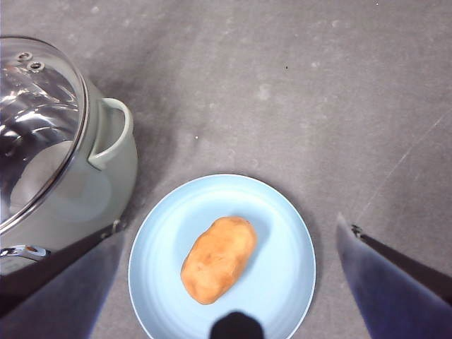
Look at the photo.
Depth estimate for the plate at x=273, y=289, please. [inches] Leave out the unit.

13.4

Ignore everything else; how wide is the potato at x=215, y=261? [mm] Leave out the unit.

55

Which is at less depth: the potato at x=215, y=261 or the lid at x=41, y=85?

potato

